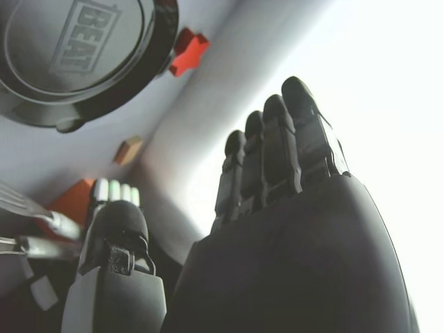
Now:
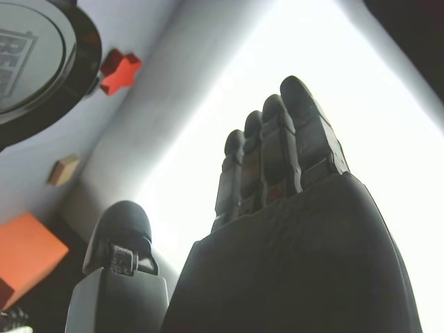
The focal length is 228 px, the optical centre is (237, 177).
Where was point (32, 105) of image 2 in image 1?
[110, 82]
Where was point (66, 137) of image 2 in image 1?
[133, 118]
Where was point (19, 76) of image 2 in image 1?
[101, 52]
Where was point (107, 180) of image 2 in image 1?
[165, 162]
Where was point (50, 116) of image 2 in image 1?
[124, 95]
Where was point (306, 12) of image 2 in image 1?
out of view
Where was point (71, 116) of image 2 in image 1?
[140, 97]
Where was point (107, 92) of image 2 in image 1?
[175, 74]
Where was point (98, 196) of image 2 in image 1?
[155, 177]
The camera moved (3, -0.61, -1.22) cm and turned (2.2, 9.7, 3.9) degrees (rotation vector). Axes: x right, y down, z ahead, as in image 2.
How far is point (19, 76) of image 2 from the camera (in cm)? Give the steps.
Match in image 1: (101, 52)
Lens distortion: too large to triangulate
Estimated depth ~ 19.2 cm
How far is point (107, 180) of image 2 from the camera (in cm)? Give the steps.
Match in image 1: (165, 162)
Lens distortion: small
Corrected for the turn = (165, 162) rotated by (-2.2, -9.7, -3.9) degrees = (119, 177)
Disparity in x = 119 - 107 = 12 px
Pixels from centre = 119 - 237 = -118 px
Depth = (focal length * move right - pixels from centre * move ahead) / disparity = (228 * 3 - (-118) * (-1.22)) / 12 = (684 - 143.96) / 12 = 540.04 / 12 = 45.0 cm
